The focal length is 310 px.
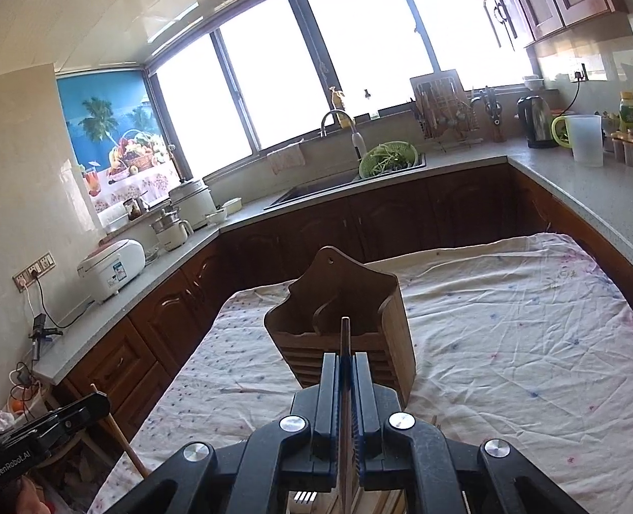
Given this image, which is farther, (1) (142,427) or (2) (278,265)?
(2) (278,265)

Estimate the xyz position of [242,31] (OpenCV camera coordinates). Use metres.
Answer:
(-0.560, -1.632, 1.781)

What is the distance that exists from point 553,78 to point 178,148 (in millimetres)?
2694

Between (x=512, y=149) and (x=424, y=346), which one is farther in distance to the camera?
(x=512, y=149)

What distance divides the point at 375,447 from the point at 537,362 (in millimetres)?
343

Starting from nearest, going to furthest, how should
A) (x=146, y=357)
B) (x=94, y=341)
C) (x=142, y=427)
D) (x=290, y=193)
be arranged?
(x=142, y=427)
(x=94, y=341)
(x=146, y=357)
(x=290, y=193)

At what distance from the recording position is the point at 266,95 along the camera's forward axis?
197.1cm

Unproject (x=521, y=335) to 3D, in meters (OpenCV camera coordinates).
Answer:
(0.273, 0.101, 0.343)

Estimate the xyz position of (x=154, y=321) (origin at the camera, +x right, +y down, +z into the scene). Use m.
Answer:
(-0.672, 0.252, 1.147)

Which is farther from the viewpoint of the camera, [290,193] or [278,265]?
[290,193]

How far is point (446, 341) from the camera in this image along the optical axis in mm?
396

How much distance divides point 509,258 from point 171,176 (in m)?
2.374

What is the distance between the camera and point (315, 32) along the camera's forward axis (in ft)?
5.440

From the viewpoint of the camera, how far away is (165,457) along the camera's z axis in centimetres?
36.0

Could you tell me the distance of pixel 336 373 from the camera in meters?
0.107

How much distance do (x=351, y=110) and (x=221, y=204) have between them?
114.5cm

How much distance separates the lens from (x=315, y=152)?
1.841 m

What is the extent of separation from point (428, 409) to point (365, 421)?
0.948 feet

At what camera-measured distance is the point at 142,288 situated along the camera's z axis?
1.136m

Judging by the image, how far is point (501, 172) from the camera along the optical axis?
3.522 ft

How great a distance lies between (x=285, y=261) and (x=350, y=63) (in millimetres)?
1314

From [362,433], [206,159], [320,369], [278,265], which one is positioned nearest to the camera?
[362,433]

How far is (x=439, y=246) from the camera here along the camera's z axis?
1.303 metres
